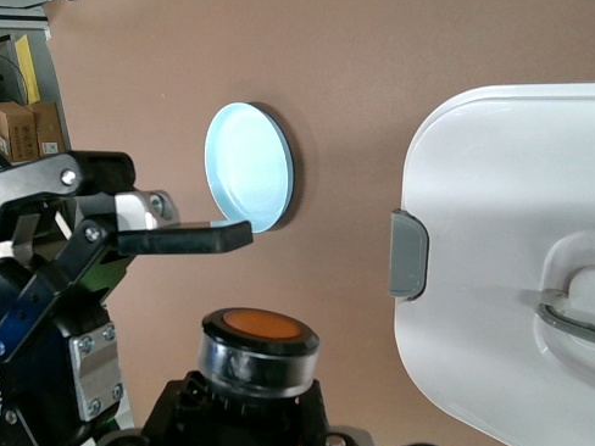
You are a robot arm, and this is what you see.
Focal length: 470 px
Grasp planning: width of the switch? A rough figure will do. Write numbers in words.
three centimetres
